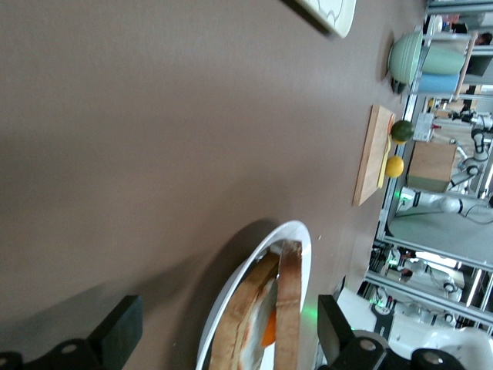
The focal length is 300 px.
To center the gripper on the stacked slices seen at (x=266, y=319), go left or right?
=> right
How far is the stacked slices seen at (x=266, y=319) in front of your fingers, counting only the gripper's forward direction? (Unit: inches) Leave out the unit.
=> 3.8
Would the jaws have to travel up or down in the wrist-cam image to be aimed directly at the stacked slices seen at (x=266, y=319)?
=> down
